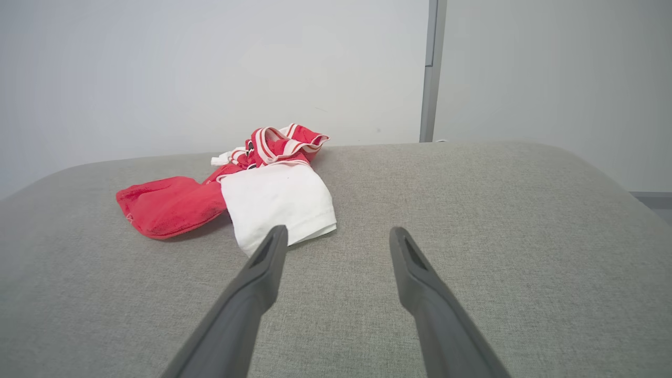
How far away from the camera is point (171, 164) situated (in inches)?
18.65

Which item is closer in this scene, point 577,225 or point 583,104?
point 577,225

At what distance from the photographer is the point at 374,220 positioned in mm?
272

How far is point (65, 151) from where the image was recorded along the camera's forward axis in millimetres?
777

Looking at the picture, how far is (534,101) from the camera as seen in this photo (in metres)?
0.597

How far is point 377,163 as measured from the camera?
38.1 centimetres

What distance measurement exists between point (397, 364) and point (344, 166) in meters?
0.258

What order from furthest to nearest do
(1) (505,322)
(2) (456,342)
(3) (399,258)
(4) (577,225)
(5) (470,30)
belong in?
(5) (470,30)
(4) (577,225)
(1) (505,322)
(3) (399,258)
(2) (456,342)

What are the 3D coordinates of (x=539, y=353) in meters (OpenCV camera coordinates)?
(0.133, 0.107, 0.160)

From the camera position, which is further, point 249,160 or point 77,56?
point 77,56

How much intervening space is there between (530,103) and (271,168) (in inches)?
25.44

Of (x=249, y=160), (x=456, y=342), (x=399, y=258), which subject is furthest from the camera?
(x=249, y=160)

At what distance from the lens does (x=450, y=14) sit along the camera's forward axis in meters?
0.522

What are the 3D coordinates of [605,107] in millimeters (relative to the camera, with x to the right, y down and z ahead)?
(637, -187, 577)

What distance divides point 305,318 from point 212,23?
0.638 m

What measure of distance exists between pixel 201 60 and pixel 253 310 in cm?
69.3

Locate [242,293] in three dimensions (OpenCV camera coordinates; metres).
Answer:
(-0.026, 0.031, 0.075)

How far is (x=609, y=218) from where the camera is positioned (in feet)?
0.826

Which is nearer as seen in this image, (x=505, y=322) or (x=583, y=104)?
(x=505, y=322)

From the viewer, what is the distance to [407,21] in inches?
20.80

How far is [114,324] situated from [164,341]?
0.186 ft

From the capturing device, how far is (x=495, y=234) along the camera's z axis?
9.66 inches

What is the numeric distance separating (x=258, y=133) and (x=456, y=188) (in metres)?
0.260
